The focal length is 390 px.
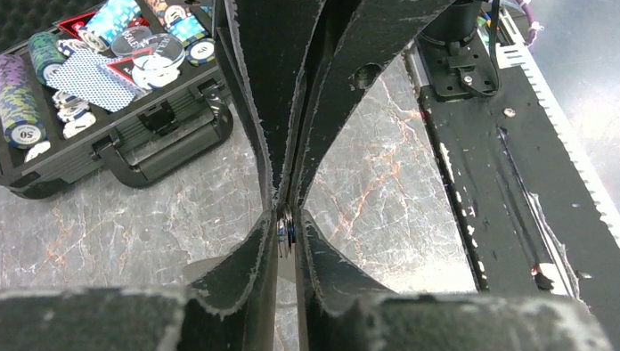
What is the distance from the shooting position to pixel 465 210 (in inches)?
14.27

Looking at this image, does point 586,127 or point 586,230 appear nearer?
point 586,230

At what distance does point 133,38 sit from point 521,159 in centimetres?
43.9

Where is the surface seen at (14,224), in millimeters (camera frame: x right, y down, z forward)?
(-322, 54, 401)

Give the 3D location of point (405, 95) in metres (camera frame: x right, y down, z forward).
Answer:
(0.106, -0.089, 0.435)

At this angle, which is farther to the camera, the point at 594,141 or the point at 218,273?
the point at 594,141

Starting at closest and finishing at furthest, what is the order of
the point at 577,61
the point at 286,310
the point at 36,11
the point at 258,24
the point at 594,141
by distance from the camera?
1. the point at 258,24
2. the point at 286,310
3. the point at 594,141
4. the point at 577,61
5. the point at 36,11

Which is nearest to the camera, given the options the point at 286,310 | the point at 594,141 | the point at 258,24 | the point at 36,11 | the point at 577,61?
the point at 258,24

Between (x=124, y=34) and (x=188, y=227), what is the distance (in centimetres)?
25.1

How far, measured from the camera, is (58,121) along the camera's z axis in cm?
40.6

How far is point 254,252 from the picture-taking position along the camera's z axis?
0.332 feet

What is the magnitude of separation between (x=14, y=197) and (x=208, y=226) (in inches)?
9.46

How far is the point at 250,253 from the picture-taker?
0.101 meters

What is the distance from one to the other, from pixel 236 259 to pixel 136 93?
0.374 m

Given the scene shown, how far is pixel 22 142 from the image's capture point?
392mm

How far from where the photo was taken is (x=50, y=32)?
17.84 inches

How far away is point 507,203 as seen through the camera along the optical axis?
14.25 inches

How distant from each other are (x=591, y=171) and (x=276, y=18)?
39.4cm

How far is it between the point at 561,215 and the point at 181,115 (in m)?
0.381

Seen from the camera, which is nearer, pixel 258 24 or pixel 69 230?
pixel 258 24

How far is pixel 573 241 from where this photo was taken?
1.106 feet

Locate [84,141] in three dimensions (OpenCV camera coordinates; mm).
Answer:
(-225, -34, 369)

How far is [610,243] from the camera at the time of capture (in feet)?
1.094
